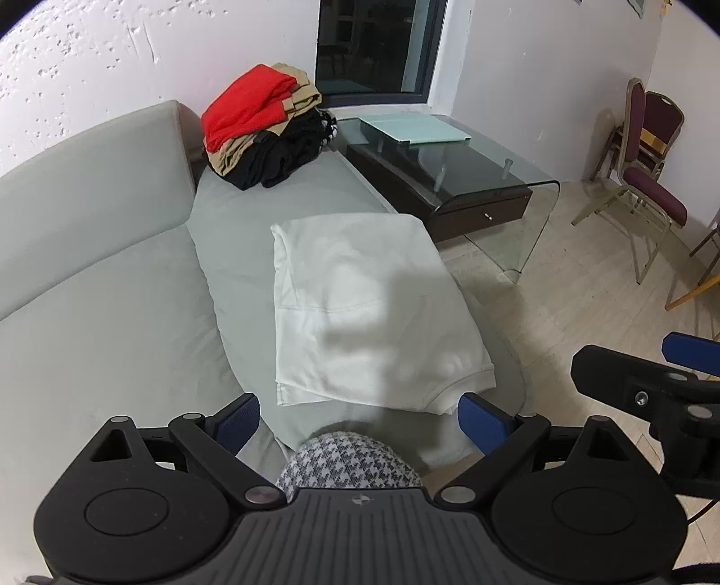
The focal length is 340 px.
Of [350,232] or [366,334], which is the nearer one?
[366,334]

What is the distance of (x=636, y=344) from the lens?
3.084 feet

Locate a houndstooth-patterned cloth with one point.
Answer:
(350, 462)

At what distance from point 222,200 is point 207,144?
108 millimetres

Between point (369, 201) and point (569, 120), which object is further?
point (569, 120)

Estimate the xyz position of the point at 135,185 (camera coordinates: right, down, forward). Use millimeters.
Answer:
(-419, -240, 472)

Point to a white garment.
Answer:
(369, 311)

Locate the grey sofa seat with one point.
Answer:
(242, 224)

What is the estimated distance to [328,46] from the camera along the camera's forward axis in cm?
65.5

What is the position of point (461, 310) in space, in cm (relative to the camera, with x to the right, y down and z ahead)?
(10.9, -0.7, 36.4)

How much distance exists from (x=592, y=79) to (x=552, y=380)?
1566 millimetres

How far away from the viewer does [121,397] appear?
1.046ft

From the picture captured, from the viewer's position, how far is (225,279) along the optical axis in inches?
17.48

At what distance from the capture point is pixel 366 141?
0.74m

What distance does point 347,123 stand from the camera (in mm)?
794

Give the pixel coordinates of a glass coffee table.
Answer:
(454, 167)

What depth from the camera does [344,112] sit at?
0.82 m

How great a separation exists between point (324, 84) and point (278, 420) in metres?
0.86

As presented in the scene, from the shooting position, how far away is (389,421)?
31.6 cm

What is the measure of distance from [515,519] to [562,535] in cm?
1.0

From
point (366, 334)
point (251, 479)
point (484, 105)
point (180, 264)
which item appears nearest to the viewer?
point (251, 479)
